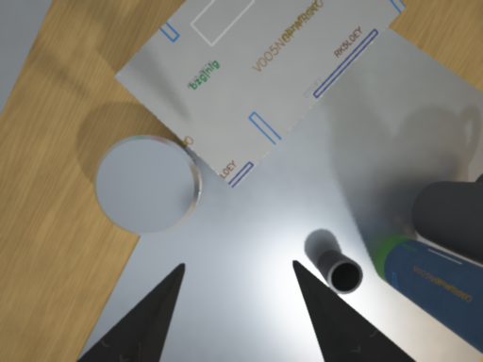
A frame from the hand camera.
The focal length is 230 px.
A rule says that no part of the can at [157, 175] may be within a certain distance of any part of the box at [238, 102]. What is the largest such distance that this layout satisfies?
0.004 m
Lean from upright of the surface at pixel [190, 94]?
90°
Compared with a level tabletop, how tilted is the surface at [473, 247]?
89°
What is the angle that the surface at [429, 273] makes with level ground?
90°
